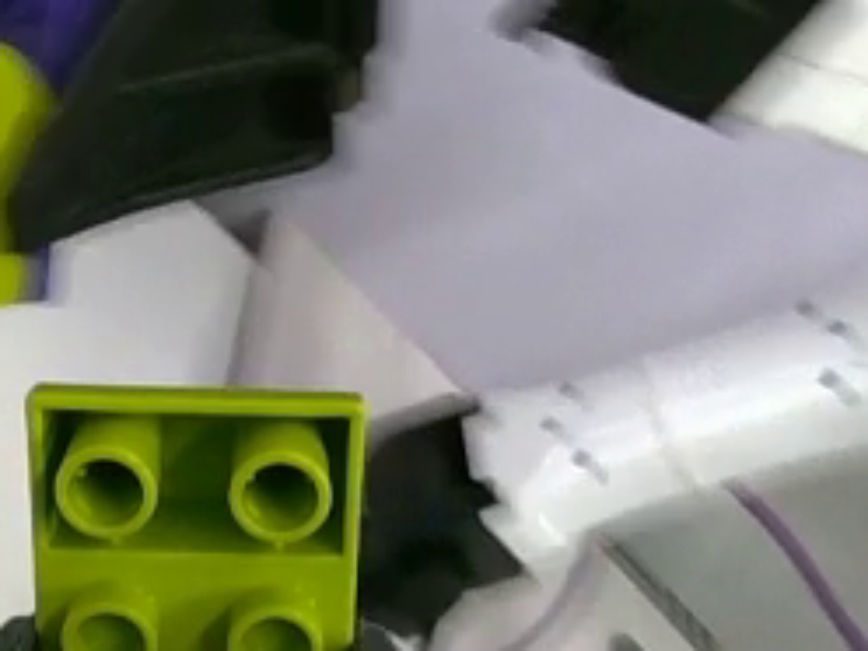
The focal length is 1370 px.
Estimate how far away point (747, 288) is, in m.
0.873
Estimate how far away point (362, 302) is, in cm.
90.1
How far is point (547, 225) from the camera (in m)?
0.853
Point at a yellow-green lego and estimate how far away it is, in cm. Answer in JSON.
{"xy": [194, 509], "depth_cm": 13.2}
